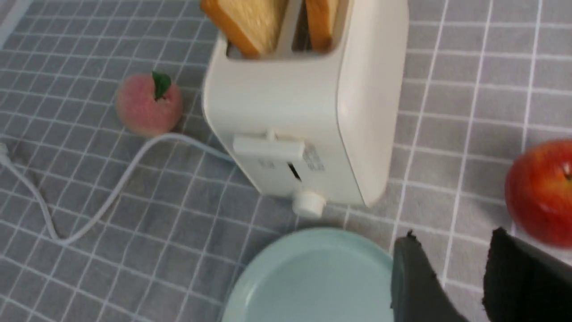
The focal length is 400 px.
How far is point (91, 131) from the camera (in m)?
0.58
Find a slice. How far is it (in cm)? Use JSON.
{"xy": [247, 19], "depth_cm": 29.1}
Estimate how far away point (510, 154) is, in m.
0.38
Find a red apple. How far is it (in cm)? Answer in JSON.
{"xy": [539, 177], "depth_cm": 29.6}
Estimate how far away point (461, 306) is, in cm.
33.6
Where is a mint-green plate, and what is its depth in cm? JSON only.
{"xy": [316, 278], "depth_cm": 38.3}
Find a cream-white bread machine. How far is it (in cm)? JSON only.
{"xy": [300, 104], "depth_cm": 27.4}
